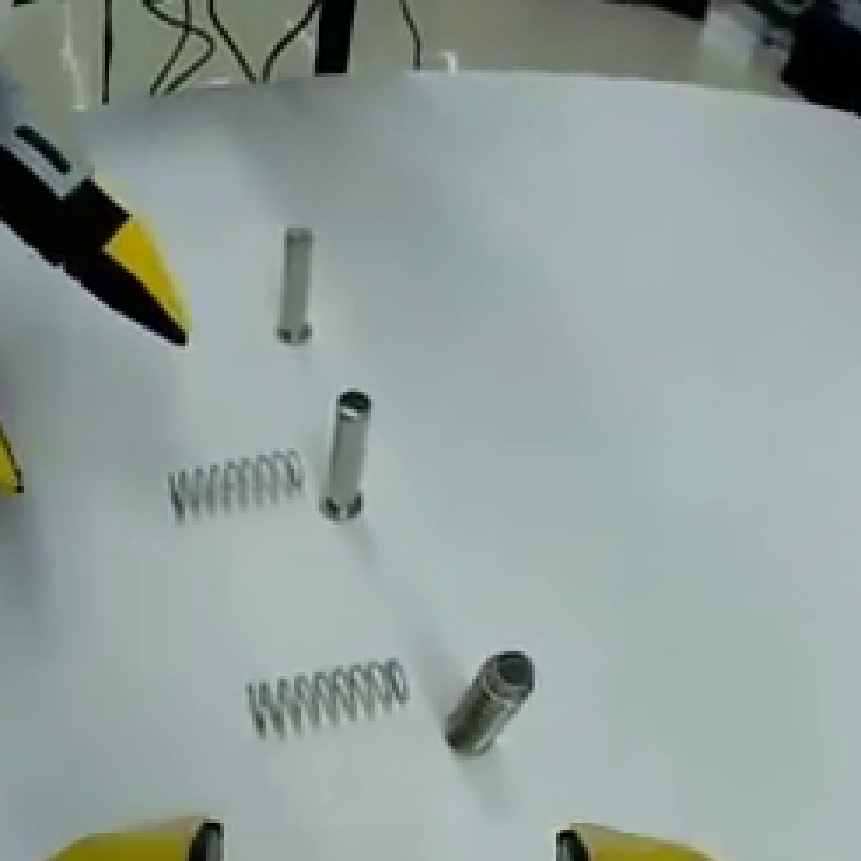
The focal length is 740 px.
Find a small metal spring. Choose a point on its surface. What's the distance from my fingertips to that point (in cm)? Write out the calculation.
Where the fingertips would meet: at (397, 851), depth ≈ 12.5 cm
Small metal spring: at (372, 687), depth ≈ 25.1 cm
Forward = object depth − fingertip depth = 25.1 − 12.5 = 12.6 cm
Right of the fingertips ≈ -0.5 cm
Down from the fingertips ≈ -0.1 cm
Distance = √(forward² + right² + down²) = √(12.6² + (-0.5)² + (-0.1)²) = 12.6 cm
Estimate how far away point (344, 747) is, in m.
0.238
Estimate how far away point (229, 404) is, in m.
0.320
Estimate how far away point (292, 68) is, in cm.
242.8
